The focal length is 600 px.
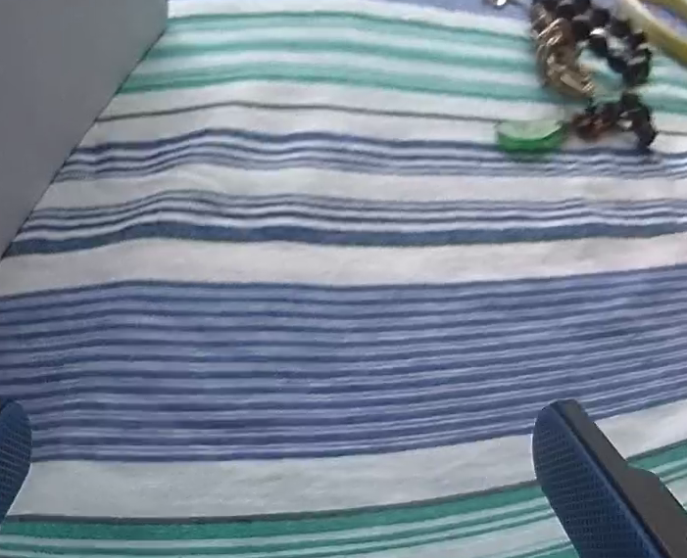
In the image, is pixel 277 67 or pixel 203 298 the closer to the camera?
pixel 203 298

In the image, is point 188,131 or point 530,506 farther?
point 188,131

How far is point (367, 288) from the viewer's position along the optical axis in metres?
0.187

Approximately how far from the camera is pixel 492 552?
0.151m

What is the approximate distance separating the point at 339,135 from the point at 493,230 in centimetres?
6.5

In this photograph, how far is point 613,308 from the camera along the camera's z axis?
0.200 meters

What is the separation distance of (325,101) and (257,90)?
0.088 feet

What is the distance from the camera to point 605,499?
86mm

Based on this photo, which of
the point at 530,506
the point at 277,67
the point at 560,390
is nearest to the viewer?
the point at 530,506

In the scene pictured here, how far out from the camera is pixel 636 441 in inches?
6.89

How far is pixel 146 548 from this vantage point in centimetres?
13.6

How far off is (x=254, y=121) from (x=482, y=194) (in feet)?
0.287

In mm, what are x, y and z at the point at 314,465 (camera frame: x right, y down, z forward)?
(-7, 50, 156)

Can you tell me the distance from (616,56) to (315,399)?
0.224 meters

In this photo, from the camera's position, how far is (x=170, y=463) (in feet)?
0.488

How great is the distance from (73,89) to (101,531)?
0.139 m

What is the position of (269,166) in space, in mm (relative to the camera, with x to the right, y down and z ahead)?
(-25, -38, 204)

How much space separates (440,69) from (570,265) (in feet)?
0.338

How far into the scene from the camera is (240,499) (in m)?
0.147

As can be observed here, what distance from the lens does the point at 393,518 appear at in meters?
0.152

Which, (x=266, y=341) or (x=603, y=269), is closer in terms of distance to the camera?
(x=266, y=341)

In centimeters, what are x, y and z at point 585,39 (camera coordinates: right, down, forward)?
(12.2, -11.5, 26.7)

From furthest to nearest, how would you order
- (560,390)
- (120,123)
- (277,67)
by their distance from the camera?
(277,67) → (120,123) → (560,390)
